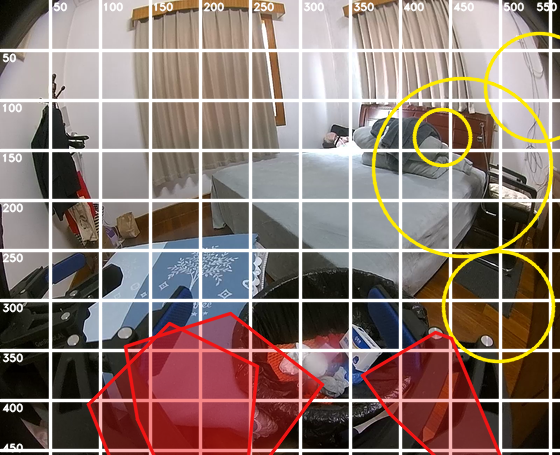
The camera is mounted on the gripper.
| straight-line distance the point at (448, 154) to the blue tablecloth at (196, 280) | 178.2 centimetres |
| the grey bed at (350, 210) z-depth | 82.9 centimetres |
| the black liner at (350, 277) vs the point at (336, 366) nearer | The point at (336, 366) |
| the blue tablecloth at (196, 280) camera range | 50.0 centimetres |
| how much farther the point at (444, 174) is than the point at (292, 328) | 75.1 centimetres |
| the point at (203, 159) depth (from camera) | 211.2 centimetres |
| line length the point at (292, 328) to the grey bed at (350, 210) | 55.3 centimetres |
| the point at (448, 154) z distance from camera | 118.8 centimetres |
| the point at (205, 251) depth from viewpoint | 61.3 centimetres |
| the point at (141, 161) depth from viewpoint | 180.5 centimetres |
